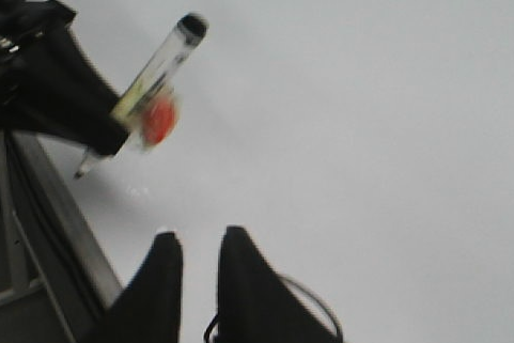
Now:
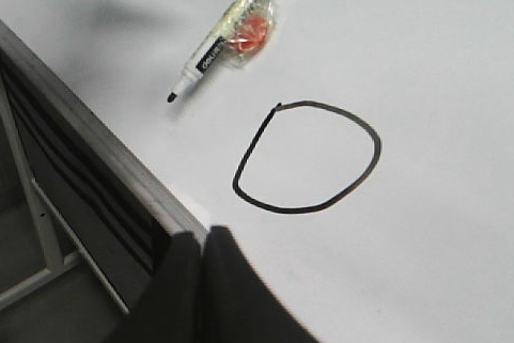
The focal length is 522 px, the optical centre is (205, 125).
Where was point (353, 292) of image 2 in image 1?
out of view
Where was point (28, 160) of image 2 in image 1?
[12, 195]
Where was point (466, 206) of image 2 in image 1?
out of view
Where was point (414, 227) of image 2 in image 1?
out of view
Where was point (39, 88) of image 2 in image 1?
[37, 183]
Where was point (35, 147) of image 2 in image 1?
[22, 195]
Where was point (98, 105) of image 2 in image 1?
[91, 217]
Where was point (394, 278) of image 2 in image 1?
out of view
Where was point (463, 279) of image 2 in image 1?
out of view
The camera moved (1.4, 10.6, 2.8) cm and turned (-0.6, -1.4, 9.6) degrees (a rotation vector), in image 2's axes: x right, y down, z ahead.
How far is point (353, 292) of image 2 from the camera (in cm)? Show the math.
Same point in image 1: out of view, so can't triangulate
Estimated depth: about 29.7 cm
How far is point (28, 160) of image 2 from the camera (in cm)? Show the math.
Same point in image 1: (12, 195)
Lens distortion: small
Without the rotation = (12, 195) rotated by (0.6, 1.4, -9.6) degrees = (40, 219)
Shift in y = 219 - 160 = 59 px
Pixels from centre = 219 - 125 = 94 px
Depth = (focal length * move down - pixels from centre * move ahead) / shift = (522 * 10.6 - 94 * 2.8) / 59 = (5533.2 - 263.2) / 59 = 5270 / 59 = 89.3 cm
